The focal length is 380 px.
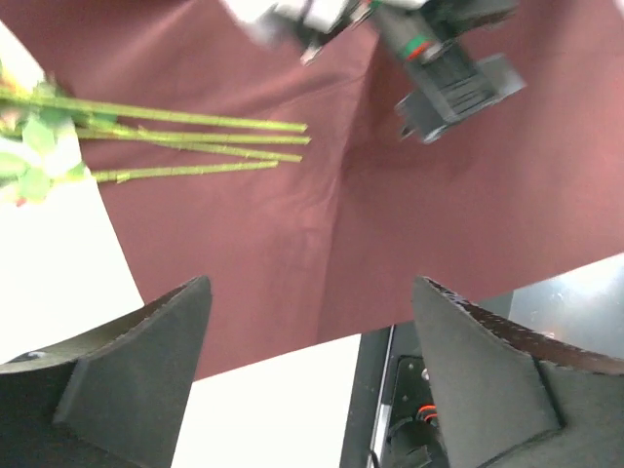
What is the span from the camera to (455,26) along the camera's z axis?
154 mm

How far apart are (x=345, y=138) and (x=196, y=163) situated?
174 mm

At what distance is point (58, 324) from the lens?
466mm

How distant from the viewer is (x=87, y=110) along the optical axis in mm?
432

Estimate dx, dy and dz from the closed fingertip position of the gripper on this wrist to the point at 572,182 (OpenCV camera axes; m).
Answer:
(0.188, -0.058, 0.122)

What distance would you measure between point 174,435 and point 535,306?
448 mm

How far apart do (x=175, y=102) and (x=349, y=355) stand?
35.7cm

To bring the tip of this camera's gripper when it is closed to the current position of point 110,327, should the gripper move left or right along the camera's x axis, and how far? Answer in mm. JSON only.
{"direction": "left", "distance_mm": 48}

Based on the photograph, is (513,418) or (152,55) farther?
(152,55)

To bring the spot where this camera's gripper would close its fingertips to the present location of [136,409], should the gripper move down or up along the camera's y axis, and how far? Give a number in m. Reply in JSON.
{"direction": "down", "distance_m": 0.022}

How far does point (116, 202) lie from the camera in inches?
17.70

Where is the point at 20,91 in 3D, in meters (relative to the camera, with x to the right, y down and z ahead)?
(-0.322, -0.164, 0.416)

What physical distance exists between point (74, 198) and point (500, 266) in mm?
465

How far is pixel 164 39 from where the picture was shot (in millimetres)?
431

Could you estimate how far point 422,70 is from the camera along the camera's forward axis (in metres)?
0.15

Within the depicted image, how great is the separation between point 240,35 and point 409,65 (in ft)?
1.11

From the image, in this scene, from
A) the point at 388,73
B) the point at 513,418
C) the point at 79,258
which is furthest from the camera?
the point at 79,258

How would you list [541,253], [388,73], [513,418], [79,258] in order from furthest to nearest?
[79,258] → [388,73] → [541,253] → [513,418]

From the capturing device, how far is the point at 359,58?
42.5 cm

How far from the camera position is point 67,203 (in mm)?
452

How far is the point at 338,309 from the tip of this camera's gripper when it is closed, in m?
0.31

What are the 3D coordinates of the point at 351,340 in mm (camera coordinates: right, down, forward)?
(45, 120, 455)

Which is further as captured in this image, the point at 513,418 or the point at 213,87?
the point at 213,87

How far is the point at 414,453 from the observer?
36.9 centimetres

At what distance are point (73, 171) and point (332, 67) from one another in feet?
1.07

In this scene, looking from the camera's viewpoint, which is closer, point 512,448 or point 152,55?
point 512,448

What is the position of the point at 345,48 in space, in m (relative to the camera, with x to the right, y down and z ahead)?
(0.035, -0.214, 0.425)
